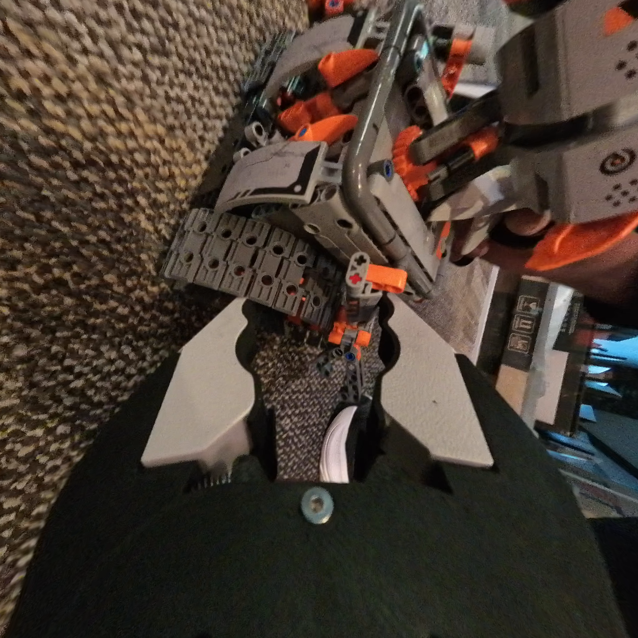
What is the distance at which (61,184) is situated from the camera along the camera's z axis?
0.374 feet

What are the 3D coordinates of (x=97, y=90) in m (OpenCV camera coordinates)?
(-0.097, -0.100, 0.117)

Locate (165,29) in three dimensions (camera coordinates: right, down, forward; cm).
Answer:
(-7.6, -14.4, 13.3)

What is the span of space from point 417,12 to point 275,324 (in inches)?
6.75

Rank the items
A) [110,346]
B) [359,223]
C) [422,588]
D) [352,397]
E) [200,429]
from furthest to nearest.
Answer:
[352,397] > [110,346] > [359,223] > [200,429] > [422,588]

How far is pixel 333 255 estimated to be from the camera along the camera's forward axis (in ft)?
0.43

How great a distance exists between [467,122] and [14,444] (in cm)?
22.4

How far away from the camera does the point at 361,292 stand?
0.377ft

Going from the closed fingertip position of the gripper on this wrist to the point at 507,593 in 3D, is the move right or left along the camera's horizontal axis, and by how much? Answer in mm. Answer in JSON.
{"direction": "right", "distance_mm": 28}

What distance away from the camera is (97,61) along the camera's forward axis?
0.380ft

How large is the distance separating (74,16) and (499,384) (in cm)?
137.2

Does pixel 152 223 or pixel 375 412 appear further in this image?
pixel 152 223

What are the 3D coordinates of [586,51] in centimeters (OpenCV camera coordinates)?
(6.2, -6.2, 6.2)

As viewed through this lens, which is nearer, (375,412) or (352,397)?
(375,412)

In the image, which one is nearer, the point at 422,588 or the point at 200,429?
the point at 422,588

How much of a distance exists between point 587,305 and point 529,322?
1025mm

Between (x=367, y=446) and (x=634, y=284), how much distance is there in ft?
0.93

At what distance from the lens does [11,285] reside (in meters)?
0.11

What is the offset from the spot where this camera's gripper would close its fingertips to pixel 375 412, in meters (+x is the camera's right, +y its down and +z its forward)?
(0.015, 0.040, -0.081)

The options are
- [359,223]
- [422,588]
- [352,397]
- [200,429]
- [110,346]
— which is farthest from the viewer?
[352,397]

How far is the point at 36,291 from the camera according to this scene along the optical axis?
114 mm

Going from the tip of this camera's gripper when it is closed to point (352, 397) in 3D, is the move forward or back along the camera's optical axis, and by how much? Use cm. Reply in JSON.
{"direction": "forward", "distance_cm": 6.1}

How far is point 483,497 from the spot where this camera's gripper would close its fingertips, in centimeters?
11.5

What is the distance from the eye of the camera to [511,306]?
117.3 centimetres

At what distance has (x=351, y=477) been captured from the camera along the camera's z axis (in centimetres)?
30.5

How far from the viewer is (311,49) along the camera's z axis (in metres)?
0.14

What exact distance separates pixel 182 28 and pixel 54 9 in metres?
0.06
